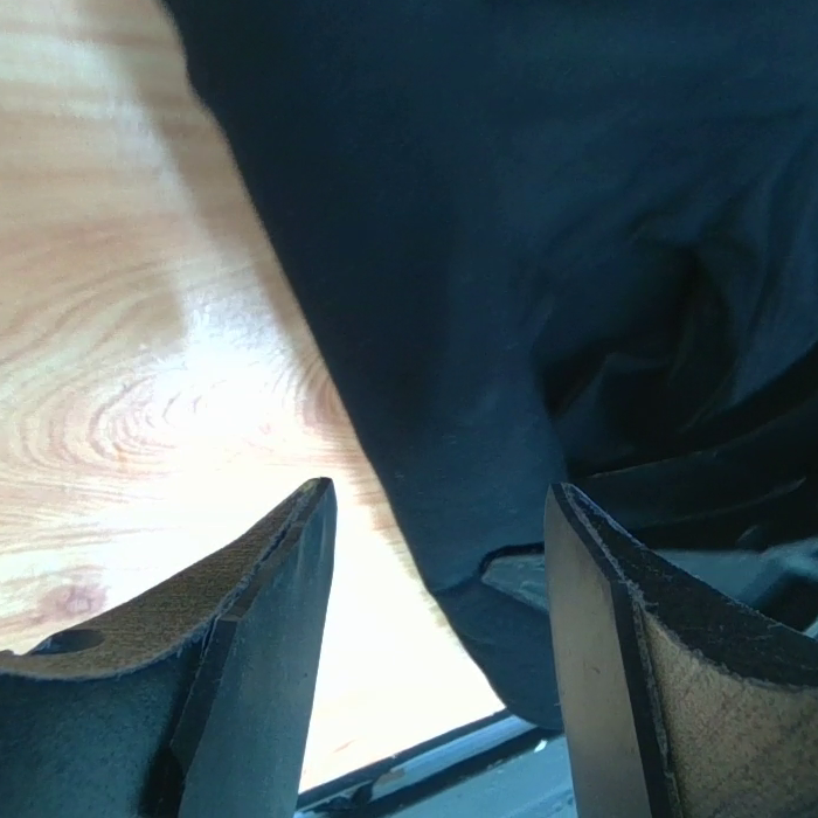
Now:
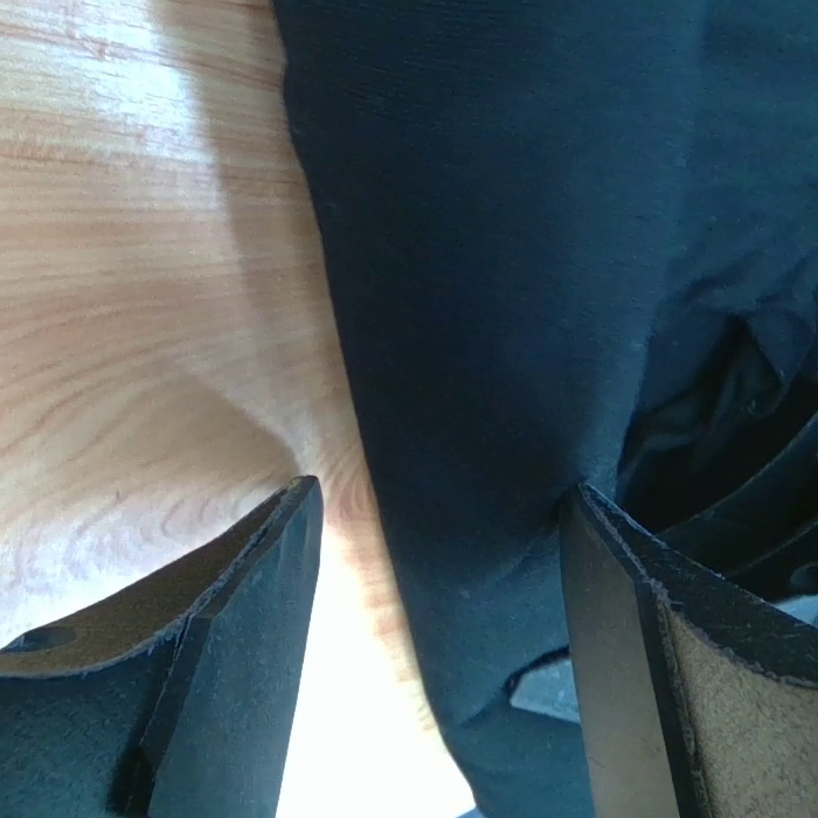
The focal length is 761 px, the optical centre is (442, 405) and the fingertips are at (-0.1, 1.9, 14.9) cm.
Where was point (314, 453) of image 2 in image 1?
[289, 360]
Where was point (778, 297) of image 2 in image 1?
[721, 226]
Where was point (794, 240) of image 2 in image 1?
[730, 172]
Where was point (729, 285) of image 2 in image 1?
[671, 216]
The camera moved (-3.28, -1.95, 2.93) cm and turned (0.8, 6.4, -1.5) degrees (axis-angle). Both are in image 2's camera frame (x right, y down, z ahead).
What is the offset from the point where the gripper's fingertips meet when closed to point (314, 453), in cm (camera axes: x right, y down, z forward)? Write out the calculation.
Match in image 1: (289, 360)
Lens distortion: small
With the camera's turn undone = (289, 360) rotated by (-0.8, -6.4, 1.5) degrees = (199, 364)
Disparity in x = 199 - 314 = -115 px
Pixels from centre = 199 - 442 = -243 px
Depth = (focal length × move right - pixels from centre × move ahead) / disparity = (761 × (-3.28) - (-243) × 2.93) / (-115) = (-2496.08 - (-711.99)) / (-115) = -1784.09 / (-115) = 15.5 cm
Right of the camera = (x - centre x) × depth / focal length = (314 - 442) × 15.5 / 761 = -2.6 cm
Down from the camera = (y - centre y) × depth / focal length = (453 - 405) × 15.5 / 761 = 1.0 cm
From the fingertips = (right, down, depth) - fingertips = (-2.6, 1.0, 15.5) - (-0.1, 1.9, 14.9) = (-2.5, -0.9, 0.6) cm
Would the fingertips close on that exact spot? maybe
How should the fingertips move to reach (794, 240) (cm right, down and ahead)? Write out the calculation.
Match in image 1: (730, 172)
Lens distortion: small
With the camera's turn undone = (730, 172) rotated by (-0.8, -6.4, 1.5) degrees = (641, 198)
Disparity in x = 641 - 794 = -153 px
Pixels from centre = 641 - 442 = 199 px
Depth = (focal length × move right - pixels from centre × move ahead) / disparity = (761 × (-3.28) - 199 × 2.93) / (-153) = (-2496.08 - 583.07) / (-153) = -3079.15 / (-153) = 20.1 cm
Right of the camera = (x - centre x) × depth / focal length = (794 - 442) × 20.1 / 761 = 9.3 cm
Down from the camera = (y - centre y) × depth / focal length = (240 - 405) × 20.1 / 761 = -4.4 cm
From the fingertips = (right, down, depth) - fingertips = (9.3, -4.4, 20.1) - (-0.1, 1.9, 14.9) = (9.4, -6.3, 5.2) cm
Would the fingertips close on that exact spot? no
